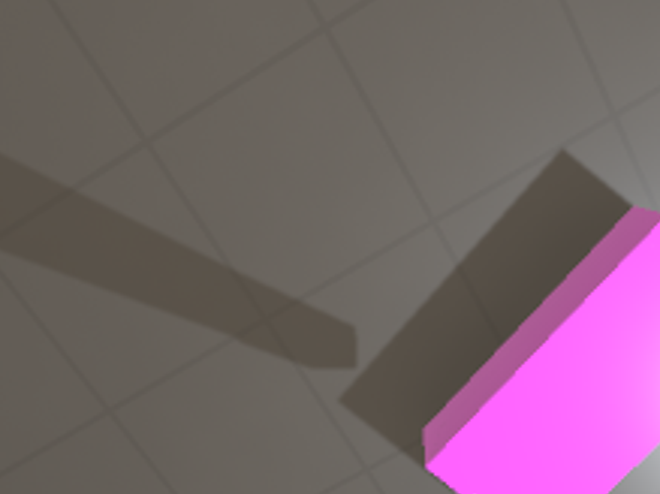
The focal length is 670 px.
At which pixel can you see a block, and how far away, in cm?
[595, 378], 15.7 cm

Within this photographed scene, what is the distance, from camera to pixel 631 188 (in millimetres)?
175

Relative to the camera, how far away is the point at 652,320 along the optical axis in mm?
154

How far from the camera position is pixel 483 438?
0.533 feet

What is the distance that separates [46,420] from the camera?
202 mm
